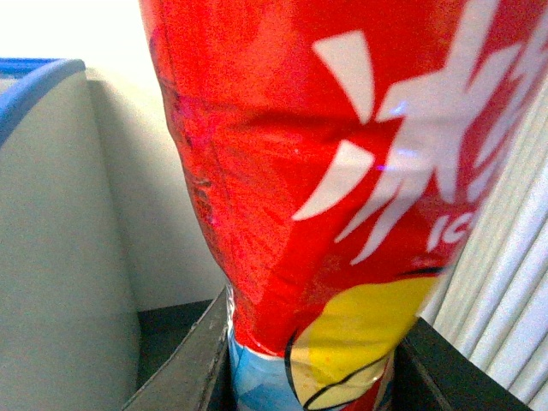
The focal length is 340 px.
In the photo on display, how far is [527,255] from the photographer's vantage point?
0.39 m

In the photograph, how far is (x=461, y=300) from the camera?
500mm

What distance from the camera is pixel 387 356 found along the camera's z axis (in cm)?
6.9

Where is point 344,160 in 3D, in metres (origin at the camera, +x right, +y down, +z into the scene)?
(0.011, -0.008, 0.053)

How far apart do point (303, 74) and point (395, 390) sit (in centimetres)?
7.0

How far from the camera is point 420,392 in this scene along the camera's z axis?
6.7 centimetres

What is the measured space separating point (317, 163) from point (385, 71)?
0.65 inches

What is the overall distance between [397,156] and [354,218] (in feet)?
0.04

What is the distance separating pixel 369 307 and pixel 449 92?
3.9 cm

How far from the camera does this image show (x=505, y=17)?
0.05 m

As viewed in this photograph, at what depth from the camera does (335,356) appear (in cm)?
6.4

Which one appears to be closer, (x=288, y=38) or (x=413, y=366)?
(x=288, y=38)

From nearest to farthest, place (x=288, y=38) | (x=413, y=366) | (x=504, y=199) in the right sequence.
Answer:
(x=288, y=38), (x=413, y=366), (x=504, y=199)

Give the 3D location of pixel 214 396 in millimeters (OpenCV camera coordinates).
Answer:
(-11, 35, 64)

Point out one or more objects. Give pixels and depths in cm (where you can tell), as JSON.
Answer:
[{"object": "curtain", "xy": [514, 300]}, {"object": "drink", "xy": [325, 171], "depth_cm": 5.4}]

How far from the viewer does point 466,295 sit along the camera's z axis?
1.603 ft

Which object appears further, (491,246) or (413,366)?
(491,246)

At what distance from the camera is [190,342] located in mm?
70
